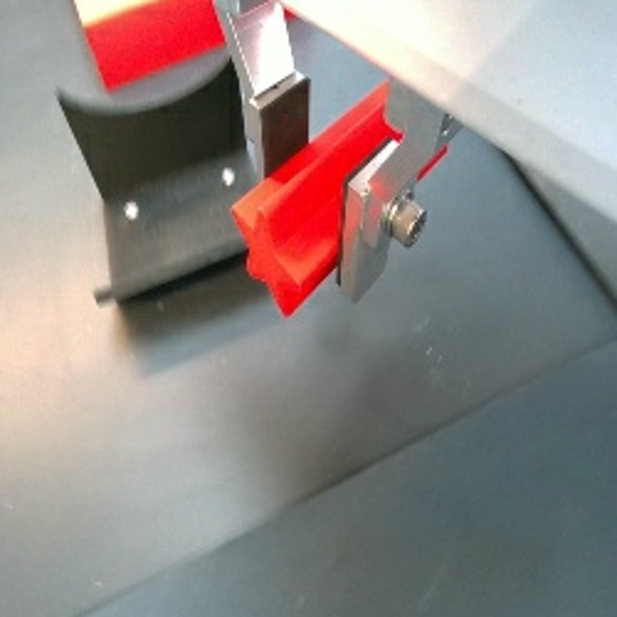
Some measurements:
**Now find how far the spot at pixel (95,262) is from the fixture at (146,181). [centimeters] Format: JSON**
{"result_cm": 6.3}

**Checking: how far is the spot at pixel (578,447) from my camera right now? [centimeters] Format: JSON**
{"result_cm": 18.2}

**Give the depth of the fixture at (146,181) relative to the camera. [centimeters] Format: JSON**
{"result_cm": 30.4}

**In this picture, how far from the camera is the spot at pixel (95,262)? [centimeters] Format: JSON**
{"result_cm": 28.2}

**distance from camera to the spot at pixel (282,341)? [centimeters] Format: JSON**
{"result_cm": 25.6}

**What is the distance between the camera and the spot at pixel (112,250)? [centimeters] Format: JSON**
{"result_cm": 27.8}

